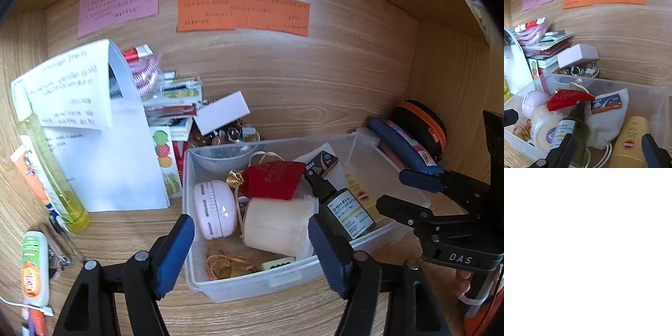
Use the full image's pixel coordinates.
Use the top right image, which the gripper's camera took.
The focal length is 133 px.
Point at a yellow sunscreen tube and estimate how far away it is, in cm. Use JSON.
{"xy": [630, 148], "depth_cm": 16.7}
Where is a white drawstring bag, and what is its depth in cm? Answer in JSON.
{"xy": [607, 124], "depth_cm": 18.2}
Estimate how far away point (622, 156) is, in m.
0.160
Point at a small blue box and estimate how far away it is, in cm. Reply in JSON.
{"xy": [606, 104], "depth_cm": 19.9}
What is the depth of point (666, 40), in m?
0.239
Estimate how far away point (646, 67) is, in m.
0.293
